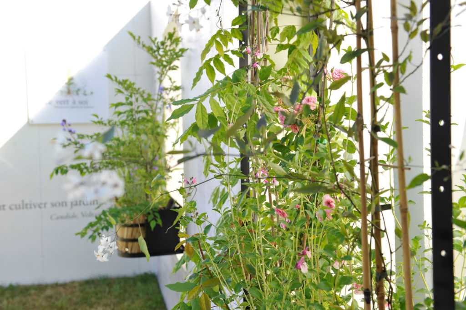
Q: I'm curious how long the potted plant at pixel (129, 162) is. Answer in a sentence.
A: I'd put the potted plant at pixel (129, 162) at 127 cm.
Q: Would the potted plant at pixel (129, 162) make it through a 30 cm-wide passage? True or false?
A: False.
